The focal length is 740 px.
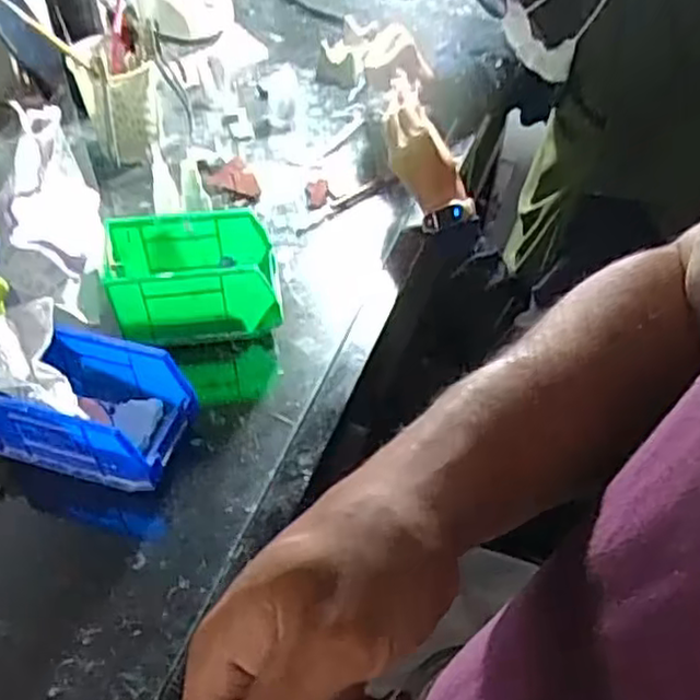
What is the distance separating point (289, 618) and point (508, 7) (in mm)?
698

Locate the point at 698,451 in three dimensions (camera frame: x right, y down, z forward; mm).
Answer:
(100, 32, 216)

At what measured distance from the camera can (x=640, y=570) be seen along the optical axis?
21.8 centimetres

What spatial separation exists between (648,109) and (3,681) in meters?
0.753

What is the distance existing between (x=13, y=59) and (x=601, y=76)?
2.562 feet

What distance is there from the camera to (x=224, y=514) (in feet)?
2.074

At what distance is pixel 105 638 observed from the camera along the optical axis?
54.4 centimetres

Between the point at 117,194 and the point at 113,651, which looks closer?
the point at 113,651

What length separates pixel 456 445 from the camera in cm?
24.8

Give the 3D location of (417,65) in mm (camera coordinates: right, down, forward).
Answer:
(72, -301, 943)

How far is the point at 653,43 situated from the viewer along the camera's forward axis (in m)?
0.743

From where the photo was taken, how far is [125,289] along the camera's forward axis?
72.5 cm

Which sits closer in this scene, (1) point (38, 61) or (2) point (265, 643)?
(2) point (265, 643)

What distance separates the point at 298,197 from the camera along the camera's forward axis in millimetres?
950

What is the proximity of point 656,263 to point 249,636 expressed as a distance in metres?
0.281

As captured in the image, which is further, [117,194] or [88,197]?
[117,194]

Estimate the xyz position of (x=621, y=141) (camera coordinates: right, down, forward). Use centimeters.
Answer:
(25.2, -17.9, 77.2)

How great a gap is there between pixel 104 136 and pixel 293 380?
17.99 inches

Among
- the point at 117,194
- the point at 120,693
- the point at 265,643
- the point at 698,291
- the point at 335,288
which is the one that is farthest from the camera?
the point at 117,194

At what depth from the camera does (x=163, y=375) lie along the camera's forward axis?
0.667m

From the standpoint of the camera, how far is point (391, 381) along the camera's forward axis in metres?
0.940

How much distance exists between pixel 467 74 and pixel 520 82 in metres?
0.100

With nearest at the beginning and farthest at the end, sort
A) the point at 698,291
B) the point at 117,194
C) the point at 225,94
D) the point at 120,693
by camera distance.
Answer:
the point at 698,291, the point at 120,693, the point at 117,194, the point at 225,94
